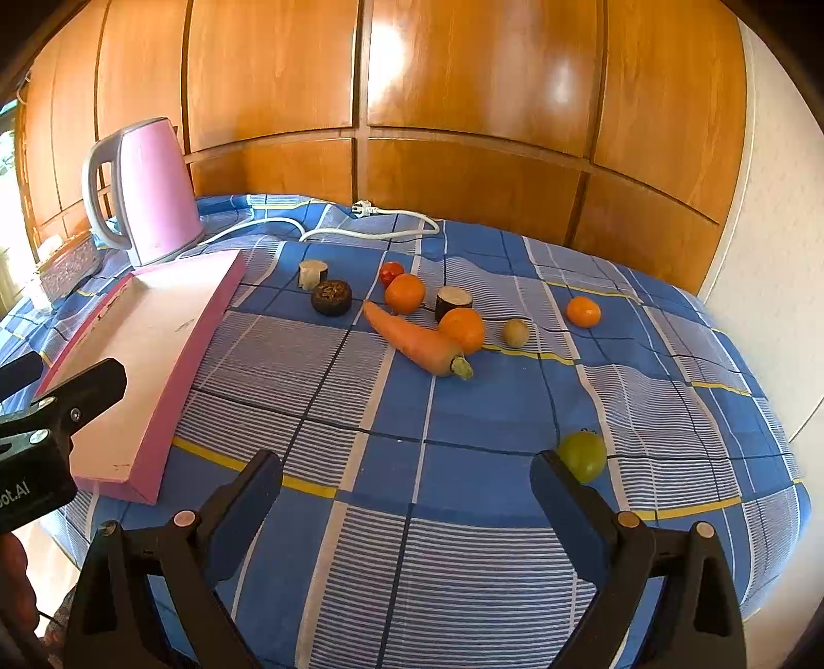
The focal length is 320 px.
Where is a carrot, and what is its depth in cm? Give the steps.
Pixel: (430, 349)
Edge pixels: (407, 356), (425, 328)
Apparent span = sqrt((425 - 407)^2 + (356 - 328)^2) = 33 px
Physical span ≈ 2.6 cm
Distance from the camera = focal length * physical span / apparent span = 320 * 2.6 / 33 = 25.2 cm
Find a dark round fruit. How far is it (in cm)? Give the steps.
Pixel: (330, 296)
Edge pixels: (311, 297), (352, 297)
Apparent span = 352 - 311 = 41 px
Physical span ≈ 3.8 cm
Distance from the camera = focal length * physical span / apparent span = 320 * 3.8 / 41 = 29.7 cm
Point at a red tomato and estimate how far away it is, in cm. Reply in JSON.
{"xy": [390, 270], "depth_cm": 32.3}
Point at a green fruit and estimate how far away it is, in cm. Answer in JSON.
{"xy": [582, 451], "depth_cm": 16.3}
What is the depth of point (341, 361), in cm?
24.4
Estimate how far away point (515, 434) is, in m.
0.20
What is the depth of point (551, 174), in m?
0.42
